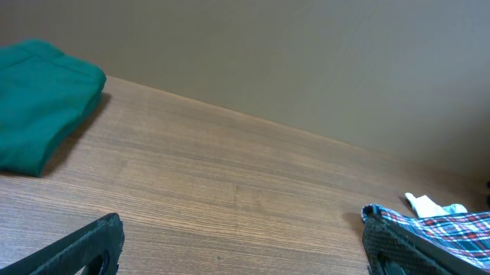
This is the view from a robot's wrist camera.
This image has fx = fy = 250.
### Approach-axis distance from fingertips to the green cloth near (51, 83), please.
29.4 centimetres.

### Which way must you shift to be aligned with the green cloth: left or right?
Left.

